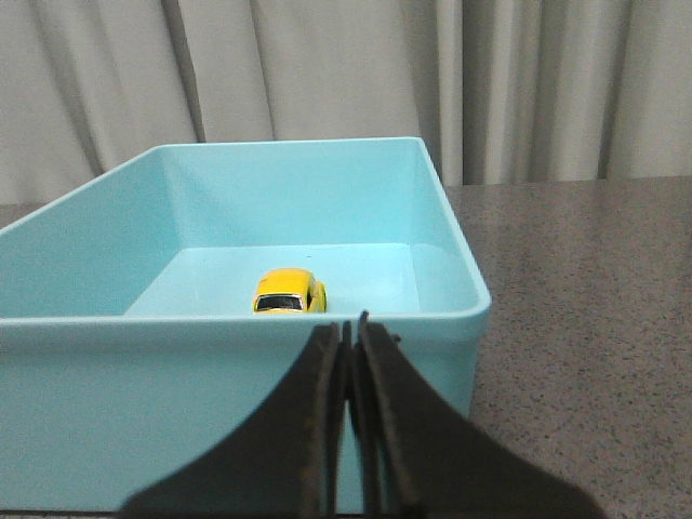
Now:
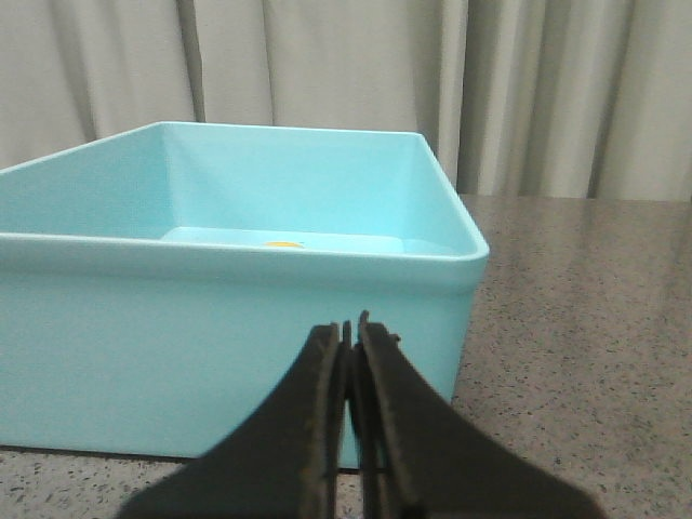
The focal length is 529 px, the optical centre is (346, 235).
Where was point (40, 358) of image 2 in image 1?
[53, 432]
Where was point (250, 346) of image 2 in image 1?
hidden
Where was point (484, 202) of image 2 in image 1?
[492, 193]
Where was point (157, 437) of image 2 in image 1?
hidden
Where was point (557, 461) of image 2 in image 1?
hidden
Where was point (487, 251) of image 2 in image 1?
[488, 303]
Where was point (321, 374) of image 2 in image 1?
on the gripper
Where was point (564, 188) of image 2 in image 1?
[573, 170]
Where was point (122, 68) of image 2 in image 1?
[117, 86]
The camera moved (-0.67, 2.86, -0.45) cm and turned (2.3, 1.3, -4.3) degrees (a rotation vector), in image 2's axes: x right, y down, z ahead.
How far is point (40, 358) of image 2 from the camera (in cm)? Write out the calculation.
Match in image 1: (53, 432)
Lens distortion: small
Without the rotation = (53, 432) rotated by (-2.3, -1.3, 4.3) degrees = (17, 436)
Parallax in y = 436 - 358 = 78 px
Pixels from centre = 436 - 235 = 201 px
Depth = (focal length × move down - pixels from centre × move ahead) / parallax = (529 × 2.86 - 201 × (-0.45)) / 78 = (1512.94 - (-90.45)) / 78 = 1603.39 / 78 = 20.6 cm
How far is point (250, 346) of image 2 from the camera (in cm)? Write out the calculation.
Match in image 1: hidden, so can't triangulate
Depth by eye ≈ 20.2 cm
